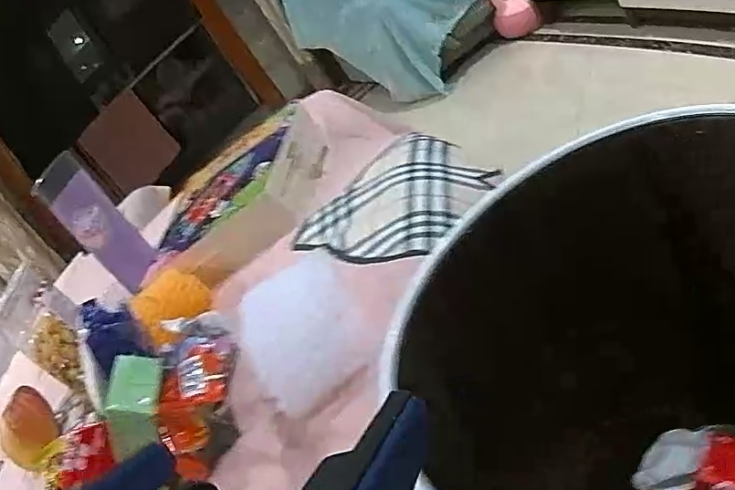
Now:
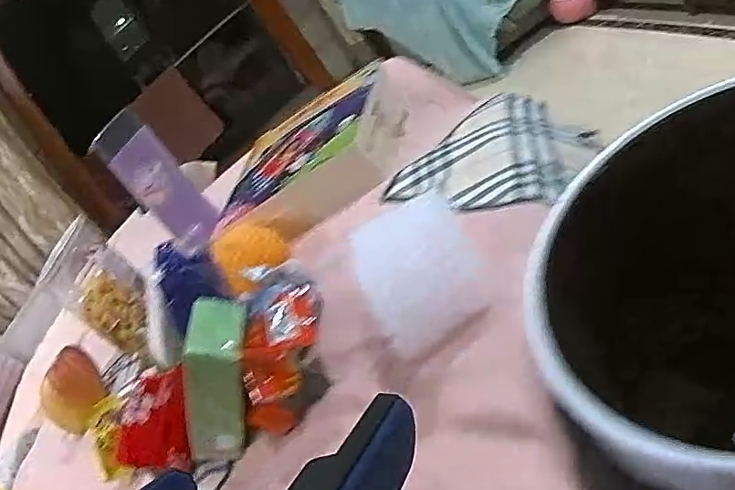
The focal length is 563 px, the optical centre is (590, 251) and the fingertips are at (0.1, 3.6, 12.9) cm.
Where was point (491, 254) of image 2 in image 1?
[372, 312]
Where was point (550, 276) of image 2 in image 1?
[409, 340]
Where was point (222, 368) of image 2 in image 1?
[141, 422]
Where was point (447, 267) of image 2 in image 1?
[331, 326]
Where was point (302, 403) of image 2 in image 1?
[213, 454]
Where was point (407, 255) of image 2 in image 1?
[295, 315]
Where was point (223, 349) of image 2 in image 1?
[140, 403]
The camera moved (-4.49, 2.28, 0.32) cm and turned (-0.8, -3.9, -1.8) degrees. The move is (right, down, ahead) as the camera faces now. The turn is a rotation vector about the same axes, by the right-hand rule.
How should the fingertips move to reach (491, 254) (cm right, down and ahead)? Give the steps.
Same point in image 1: (372, 312)
Lens distortion: too large to triangulate
Estimated depth ≈ 29.1 cm
Right of the camera = (x - centre x) · depth / focal length = (491 - 590) · 29.1 / 563 = -5.1 cm
Down from the camera = (y - centre y) · depth / focal length = (254 - 251) · 29.1 / 563 = 0.2 cm
From the fingertips = (right, down, depth) - fingertips = (-5.1, 0.2, 29.1) - (0.1, 3.6, 12.9) = (-5.2, -3.4, 16.2) cm
Between the fingers? no
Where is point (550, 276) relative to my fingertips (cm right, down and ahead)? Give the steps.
Same point in image 1: (409, 340)
Lens distortion: too large to triangulate
Estimated depth ≈ 22.3 cm
Right of the camera = (x - centre x) · depth / focal length = (550 - 590) · 22.3 / 563 = -1.6 cm
Down from the camera = (y - centre y) · depth / focal length = (276 - 251) · 22.3 / 563 = 1.0 cm
From the fingertips = (right, down, depth) - fingertips = (-1.6, 1.0, 22.3) - (0.1, 3.6, 12.9) = (-1.7, -2.6, 9.4) cm
Between the fingers? no
